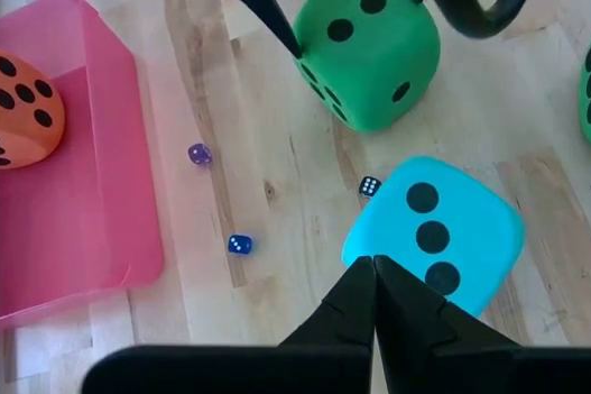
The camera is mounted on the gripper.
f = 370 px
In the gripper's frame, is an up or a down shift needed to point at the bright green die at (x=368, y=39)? up
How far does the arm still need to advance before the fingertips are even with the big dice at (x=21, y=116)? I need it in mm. 216 millimeters
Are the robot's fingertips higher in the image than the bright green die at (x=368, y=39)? no
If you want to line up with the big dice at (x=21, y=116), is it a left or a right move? left
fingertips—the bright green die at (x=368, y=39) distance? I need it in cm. 16.2 centimeters
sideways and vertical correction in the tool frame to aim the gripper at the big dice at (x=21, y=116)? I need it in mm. left 283 millimeters, up 22 millimeters
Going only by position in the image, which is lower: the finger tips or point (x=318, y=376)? point (x=318, y=376)
